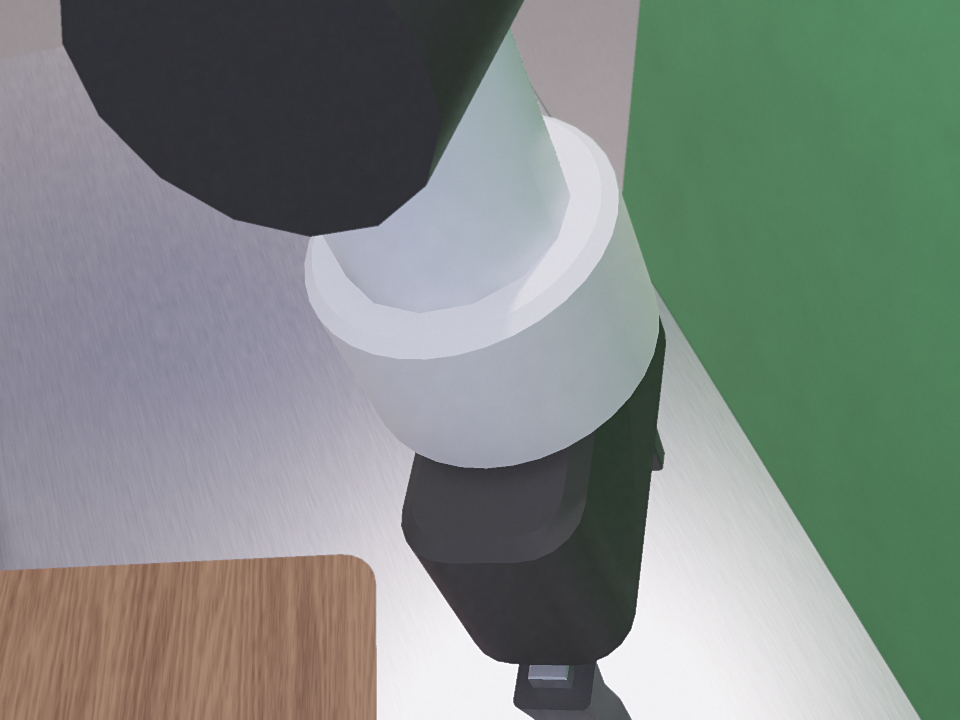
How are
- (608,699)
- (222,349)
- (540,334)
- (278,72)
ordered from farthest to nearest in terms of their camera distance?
(222,349)
(608,699)
(540,334)
(278,72)

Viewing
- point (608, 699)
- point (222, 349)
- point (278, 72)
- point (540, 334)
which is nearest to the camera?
point (278, 72)

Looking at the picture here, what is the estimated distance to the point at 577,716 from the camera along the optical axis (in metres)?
0.359

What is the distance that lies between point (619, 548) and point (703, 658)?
0.214 m

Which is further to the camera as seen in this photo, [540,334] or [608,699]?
[608,699]

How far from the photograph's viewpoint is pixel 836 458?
2.726 feet

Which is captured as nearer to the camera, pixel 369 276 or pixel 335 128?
pixel 335 128

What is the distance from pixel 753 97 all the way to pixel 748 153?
1.50 inches

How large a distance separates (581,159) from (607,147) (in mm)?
1370

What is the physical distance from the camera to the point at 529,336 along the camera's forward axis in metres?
0.290

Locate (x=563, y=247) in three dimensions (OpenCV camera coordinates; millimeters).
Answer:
(17, -23, 295)

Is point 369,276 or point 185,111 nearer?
point 185,111

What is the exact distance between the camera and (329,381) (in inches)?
24.81

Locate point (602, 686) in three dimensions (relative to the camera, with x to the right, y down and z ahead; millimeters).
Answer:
(32, 85, 369)

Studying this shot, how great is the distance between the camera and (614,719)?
1.258 ft

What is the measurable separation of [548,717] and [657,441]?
11.7cm

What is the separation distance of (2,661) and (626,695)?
23.6cm

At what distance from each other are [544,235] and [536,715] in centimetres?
13.6

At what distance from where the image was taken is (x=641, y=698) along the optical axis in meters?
0.528

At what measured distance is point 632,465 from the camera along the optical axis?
0.358 m

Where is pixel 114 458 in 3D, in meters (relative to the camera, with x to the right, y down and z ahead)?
(-0.155, 0.042, 0.603)

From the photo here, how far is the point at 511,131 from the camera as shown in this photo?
0.896 feet

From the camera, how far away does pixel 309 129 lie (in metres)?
0.239
